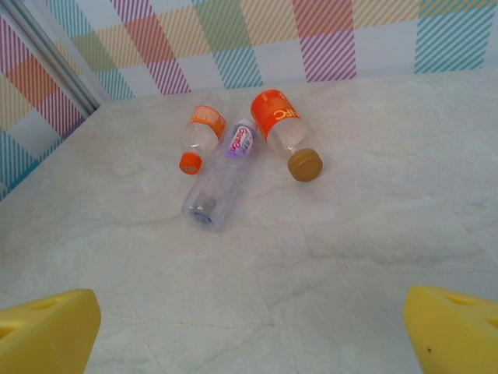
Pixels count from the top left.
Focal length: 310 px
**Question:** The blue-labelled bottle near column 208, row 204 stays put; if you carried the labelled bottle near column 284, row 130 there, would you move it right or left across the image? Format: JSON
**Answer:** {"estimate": "left"}

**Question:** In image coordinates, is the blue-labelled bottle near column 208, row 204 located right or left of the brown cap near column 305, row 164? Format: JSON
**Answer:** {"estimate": "left"}

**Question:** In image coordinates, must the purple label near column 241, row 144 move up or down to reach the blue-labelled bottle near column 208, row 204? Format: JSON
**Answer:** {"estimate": "down"}

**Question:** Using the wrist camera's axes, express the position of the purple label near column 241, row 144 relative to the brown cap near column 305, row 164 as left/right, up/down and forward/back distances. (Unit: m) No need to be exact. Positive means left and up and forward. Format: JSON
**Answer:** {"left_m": 0.08, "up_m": 0.03, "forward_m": 0.05}

